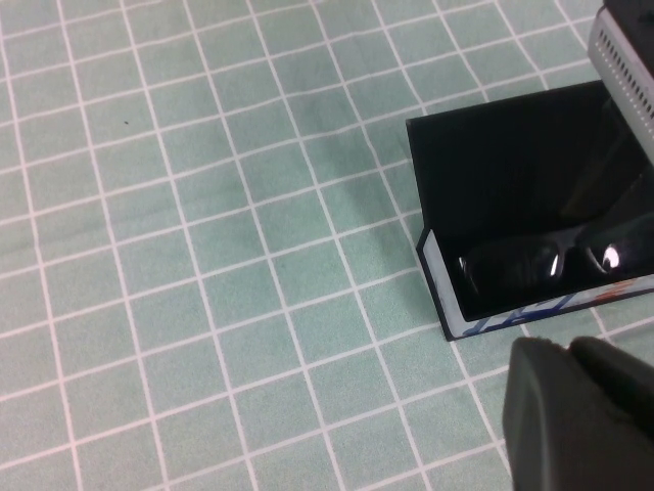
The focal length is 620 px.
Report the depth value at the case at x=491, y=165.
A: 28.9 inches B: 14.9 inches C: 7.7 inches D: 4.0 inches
B
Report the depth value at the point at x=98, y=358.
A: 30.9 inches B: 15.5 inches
B
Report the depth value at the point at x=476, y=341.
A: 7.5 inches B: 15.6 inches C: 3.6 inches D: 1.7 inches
B
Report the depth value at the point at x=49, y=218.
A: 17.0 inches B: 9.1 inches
A
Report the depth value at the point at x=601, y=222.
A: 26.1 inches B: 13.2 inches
B
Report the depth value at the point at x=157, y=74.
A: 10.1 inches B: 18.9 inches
B
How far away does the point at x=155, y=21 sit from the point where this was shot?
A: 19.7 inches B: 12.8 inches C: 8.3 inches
A
